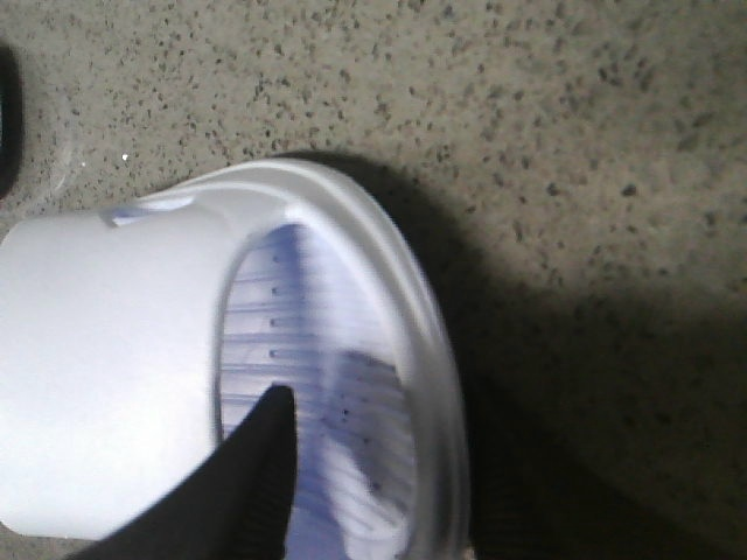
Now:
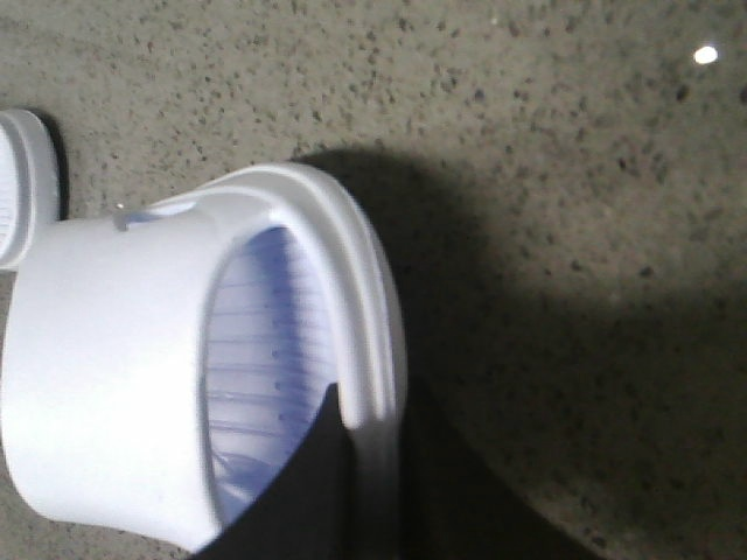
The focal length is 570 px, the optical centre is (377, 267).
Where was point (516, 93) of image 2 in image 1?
[485, 0]
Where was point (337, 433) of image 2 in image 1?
on the gripper
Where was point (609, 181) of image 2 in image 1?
[588, 90]
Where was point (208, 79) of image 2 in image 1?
[163, 18]
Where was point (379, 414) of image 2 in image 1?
moved
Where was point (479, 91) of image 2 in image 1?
[445, 2]
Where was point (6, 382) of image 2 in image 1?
out of view
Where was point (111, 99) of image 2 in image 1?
[68, 50]
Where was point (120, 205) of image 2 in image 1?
[82, 163]
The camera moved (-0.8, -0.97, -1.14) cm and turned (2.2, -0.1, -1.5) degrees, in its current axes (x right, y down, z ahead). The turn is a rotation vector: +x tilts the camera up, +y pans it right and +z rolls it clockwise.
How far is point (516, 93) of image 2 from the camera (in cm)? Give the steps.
Same point in image 1: (485, 0)
Lens distortion: small
With the camera's turn undone = (485, 0) rotated by (-2.2, 0.1, 1.5) degrees = (491, 29)
Shift in y = 29 - 93 = -64 px
Pixels from centre = 29 - 267 = -238 px
Depth = (focal length * move down - pixels from centre * move ahead) / shift = (570 * (-0.97) - (-238) * (-1.14)) / (-64) = (-552.9 - 271.32) / (-64) = -824.22 / (-64) = 12.9 cm
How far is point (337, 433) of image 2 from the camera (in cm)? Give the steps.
Same point in image 1: it moves with the camera, so can't triangulate
Estimated depth ~ 9.1 cm
